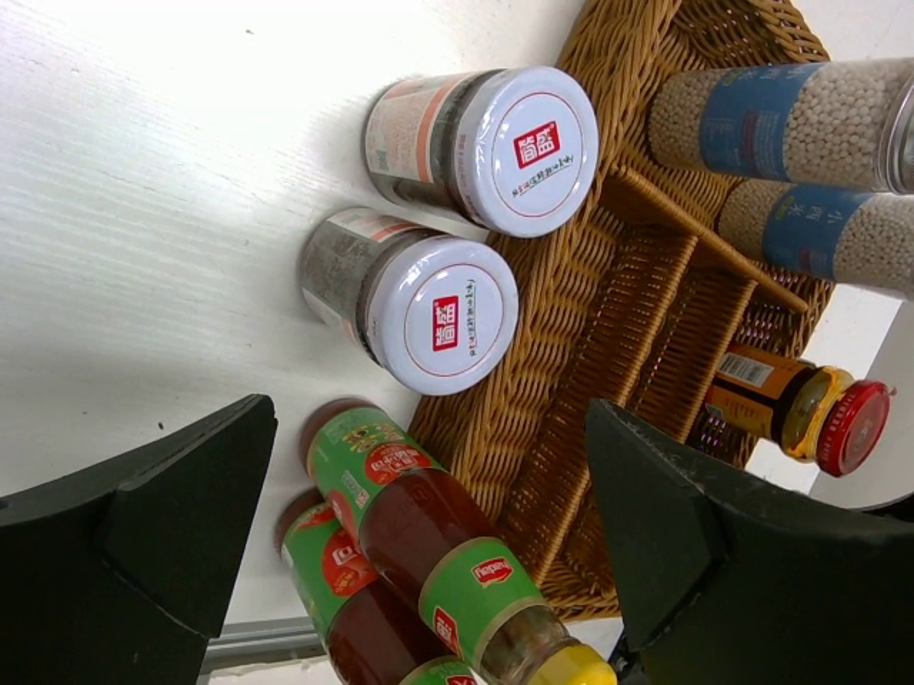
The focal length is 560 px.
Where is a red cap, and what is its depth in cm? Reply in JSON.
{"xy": [854, 421], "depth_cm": 33.4}
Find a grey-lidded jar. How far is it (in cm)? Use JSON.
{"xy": [493, 149], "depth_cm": 19.5}
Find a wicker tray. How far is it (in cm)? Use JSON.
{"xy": [636, 296], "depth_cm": 35.0}
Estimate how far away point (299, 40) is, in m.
0.236
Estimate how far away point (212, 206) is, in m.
0.240
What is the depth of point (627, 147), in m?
0.348
